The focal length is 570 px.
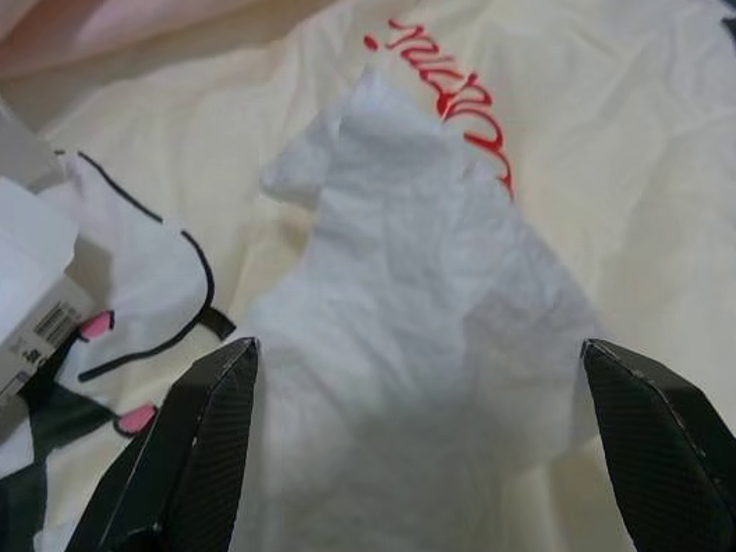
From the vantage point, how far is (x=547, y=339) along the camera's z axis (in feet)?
0.358

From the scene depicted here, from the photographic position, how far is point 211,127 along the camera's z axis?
0.181m

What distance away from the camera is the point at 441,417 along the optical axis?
0.349 feet

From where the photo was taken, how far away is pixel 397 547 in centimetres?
10.0

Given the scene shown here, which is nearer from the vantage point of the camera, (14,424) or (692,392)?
(692,392)

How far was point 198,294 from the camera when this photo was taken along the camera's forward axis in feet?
0.526

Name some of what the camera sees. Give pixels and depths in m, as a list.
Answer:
- crumpled white tissue (414, 293): 0.113 m

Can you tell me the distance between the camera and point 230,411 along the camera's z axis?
0.090m

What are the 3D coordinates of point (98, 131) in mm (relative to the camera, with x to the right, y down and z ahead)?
(-83, -44, 174)

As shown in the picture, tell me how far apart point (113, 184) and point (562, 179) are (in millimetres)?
143

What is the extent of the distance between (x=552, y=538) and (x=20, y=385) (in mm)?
132

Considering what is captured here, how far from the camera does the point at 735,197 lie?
191 millimetres

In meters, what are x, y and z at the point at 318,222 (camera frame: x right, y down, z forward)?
(-0.012, -0.012, 0.132)

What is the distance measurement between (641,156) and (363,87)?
0.392 ft

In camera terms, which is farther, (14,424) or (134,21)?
(134,21)

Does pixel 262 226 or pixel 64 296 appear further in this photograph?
pixel 262 226

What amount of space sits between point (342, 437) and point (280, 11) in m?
0.176

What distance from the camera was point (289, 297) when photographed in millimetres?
127
